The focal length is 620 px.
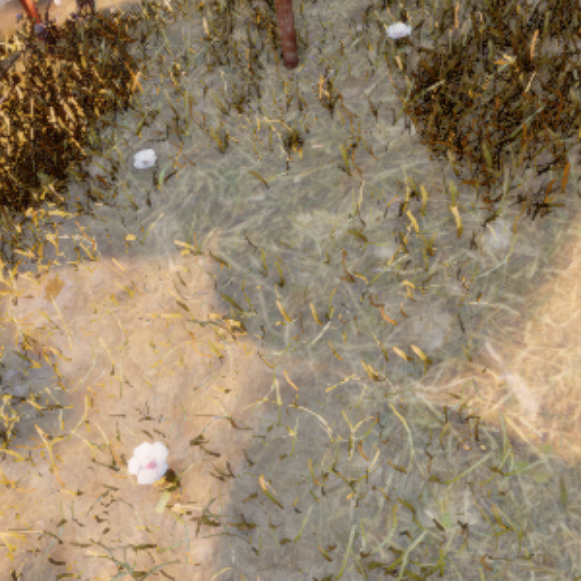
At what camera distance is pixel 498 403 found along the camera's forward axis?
433 centimetres

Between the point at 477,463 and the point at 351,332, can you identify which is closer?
the point at 477,463

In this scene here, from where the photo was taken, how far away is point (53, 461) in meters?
4.75

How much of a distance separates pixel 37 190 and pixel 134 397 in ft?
8.91

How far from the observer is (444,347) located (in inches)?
190

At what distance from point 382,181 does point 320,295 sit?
124 cm

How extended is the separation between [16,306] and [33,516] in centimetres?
215

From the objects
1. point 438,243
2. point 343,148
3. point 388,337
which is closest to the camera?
point 388,337

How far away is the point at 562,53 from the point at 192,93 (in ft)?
11.9

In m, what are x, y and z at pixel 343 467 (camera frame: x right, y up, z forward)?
(0.37, -1.31, 4.51)

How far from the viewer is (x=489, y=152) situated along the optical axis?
573 cm

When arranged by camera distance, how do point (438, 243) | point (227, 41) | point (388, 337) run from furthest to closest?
point (227, 41) → point (438, 243) → point (388, 337)

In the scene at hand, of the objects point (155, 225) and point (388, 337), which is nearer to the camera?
point (388, 337)

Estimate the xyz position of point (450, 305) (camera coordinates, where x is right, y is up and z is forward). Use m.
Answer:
(1.20, -0.14, 5.01)

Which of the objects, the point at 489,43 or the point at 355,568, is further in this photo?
the point at 489,43

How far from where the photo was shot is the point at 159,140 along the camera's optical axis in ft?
21.6

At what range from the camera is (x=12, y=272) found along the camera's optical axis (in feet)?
19.7

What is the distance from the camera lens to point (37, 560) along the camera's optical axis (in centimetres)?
446

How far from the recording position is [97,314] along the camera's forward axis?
18.4 ft

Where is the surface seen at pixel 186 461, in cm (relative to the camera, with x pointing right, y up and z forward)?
(-85, -139, 483)

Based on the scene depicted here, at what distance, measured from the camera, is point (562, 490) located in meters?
4.15

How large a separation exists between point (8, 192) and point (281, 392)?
3.99 m

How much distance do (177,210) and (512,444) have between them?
3.65 m
